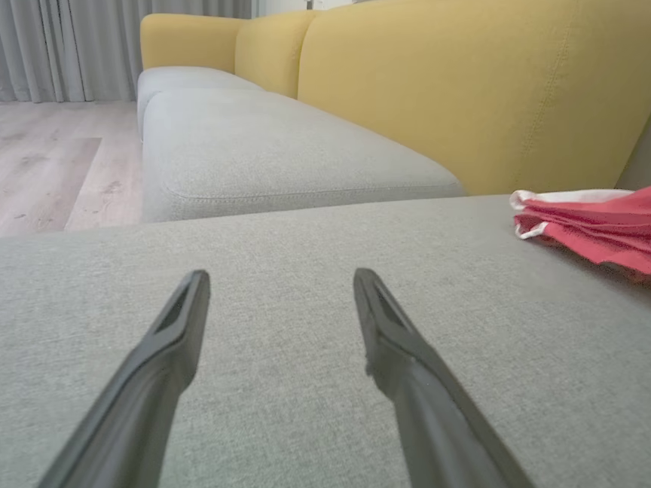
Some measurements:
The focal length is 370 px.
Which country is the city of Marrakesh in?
Marrakesh is in Morocco.
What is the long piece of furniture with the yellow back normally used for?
Sitting or lounging on
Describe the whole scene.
A sofa with grey seats and a yellow backrest stretches away from the camera, with a folded red and white cloth on the near seat at the right. Two dark grey gripper fingers reach in from the bottom. Behind are a pale wood-look floor and grey curtains.
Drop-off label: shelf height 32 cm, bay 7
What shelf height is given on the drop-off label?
32 cm
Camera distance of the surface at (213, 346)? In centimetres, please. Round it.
Judging by eye, the surface at (213, 346) is 19 cm from the camera.
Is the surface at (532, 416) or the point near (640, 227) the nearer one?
Comparing the surface at (532, 416) and the point near (640, 227), the smaller distance from the camera belongs to the surface at (532, 416).
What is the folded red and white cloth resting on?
The grey upholstered seat
